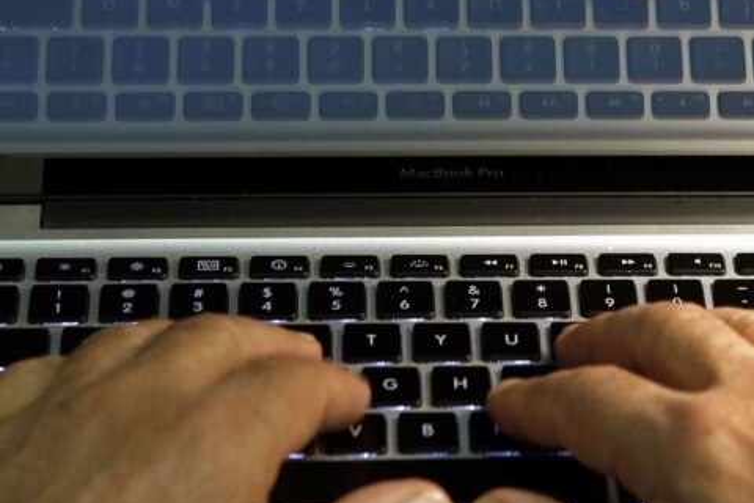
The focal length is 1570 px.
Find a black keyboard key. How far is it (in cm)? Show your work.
Pixel: (445, 475)
Edge pixels: (278, 481), (605, 478)
Size in the image = √((605 − 278)² + (481 − 478)²) = 327 px
Actual size ≈ 8.6 cm
Depth = focal length × actual size / size in the image = 1570 × 8.6 / 327 = 41.3 cm
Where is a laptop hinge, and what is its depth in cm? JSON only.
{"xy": [432, 214], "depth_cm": 46.3}
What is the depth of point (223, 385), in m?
0.385
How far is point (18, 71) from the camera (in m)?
0.459
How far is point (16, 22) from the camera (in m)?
0.458
